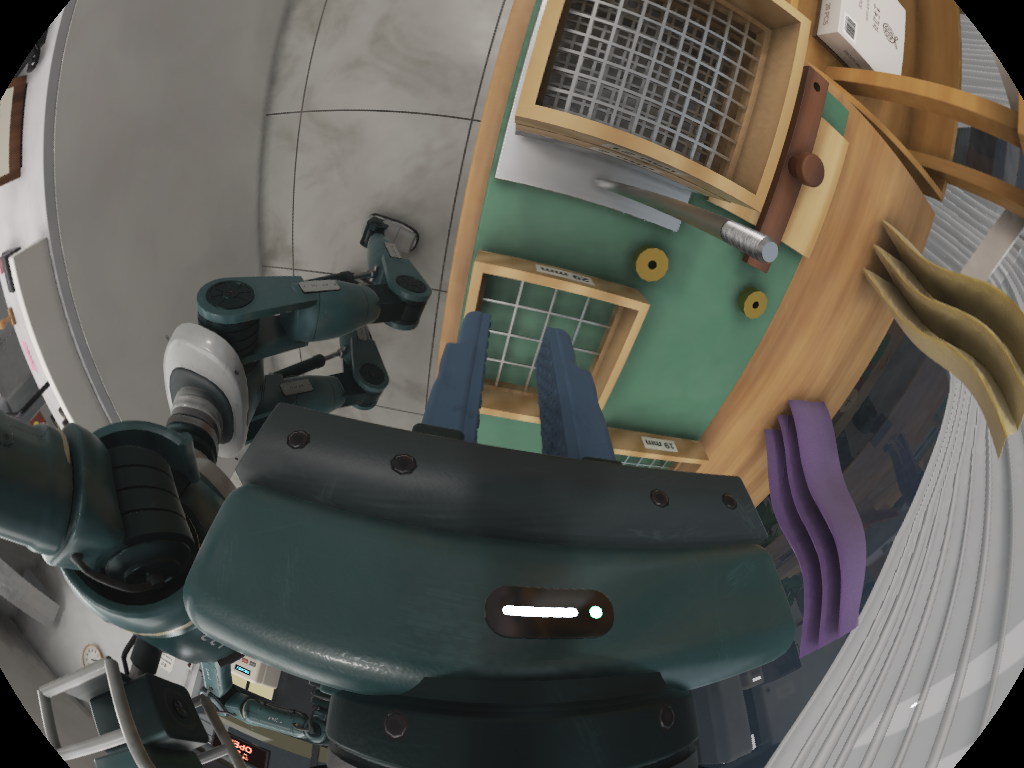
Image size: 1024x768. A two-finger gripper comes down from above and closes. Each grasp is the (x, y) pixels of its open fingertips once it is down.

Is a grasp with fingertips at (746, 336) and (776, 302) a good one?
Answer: No

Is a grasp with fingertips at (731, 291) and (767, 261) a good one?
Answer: No

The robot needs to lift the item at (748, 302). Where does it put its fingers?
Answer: [[735, 318], [761, 279]]

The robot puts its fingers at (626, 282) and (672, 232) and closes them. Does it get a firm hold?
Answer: No

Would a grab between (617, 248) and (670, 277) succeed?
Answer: Yes

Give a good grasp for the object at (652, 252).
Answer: [[618, 240], [669, 280]]

